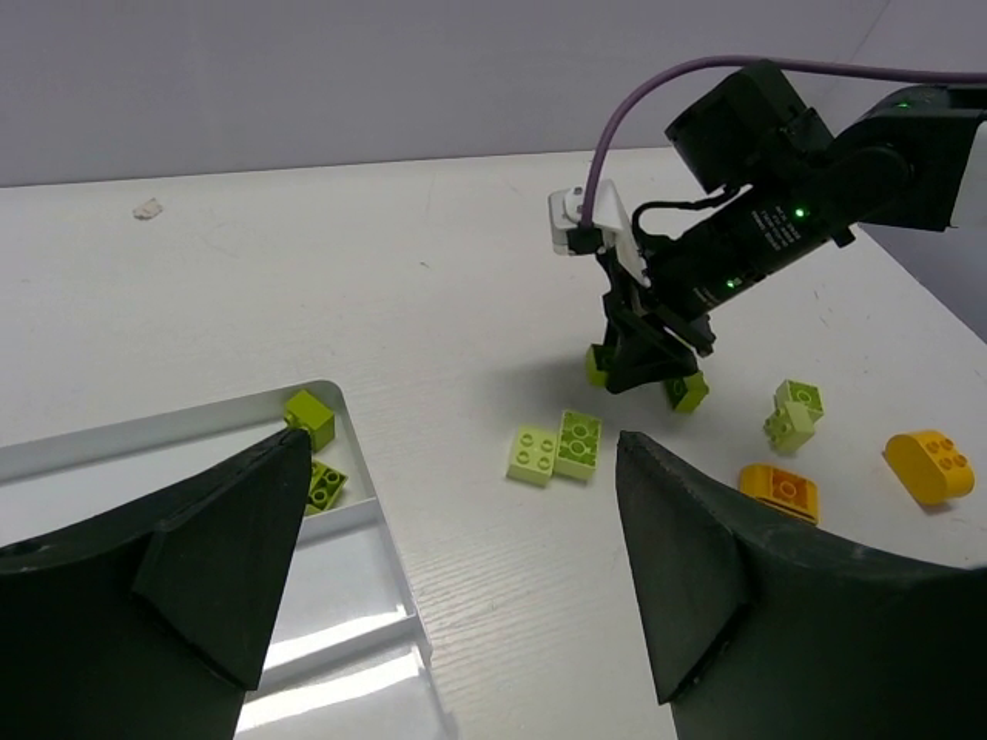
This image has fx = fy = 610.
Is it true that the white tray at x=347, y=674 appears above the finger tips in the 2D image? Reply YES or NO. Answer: NO
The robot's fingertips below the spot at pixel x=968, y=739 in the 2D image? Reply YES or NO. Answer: NO
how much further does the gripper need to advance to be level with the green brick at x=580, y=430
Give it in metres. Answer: 0.190 meters
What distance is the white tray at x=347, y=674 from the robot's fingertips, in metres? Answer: 0.277 meters
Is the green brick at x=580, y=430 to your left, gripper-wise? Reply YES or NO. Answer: NO
